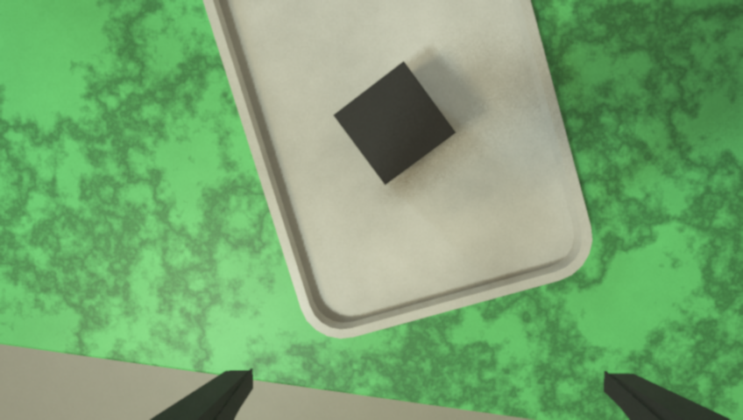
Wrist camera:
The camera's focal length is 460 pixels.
Say whether the tray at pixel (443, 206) is less than 9 inches from the pincer tips.
a: No b: Yes
=> b
Say whether the block is less than 2 inches from the pincer tips.
a: Yes b: No
=> b
Say whether the spot at pixel (494, 313) is less than 4 inches from the pincer tips.
a: Yes b: No
=> b
Say whether the spot at pixel (76, 82) is less than 20 inches from the pincer tips.
a: No b: Yes
=> b
Say whether the spot at pixel (123, 3) is less than 20 inches from the pincer tips.
a: No b: Yes
=> b
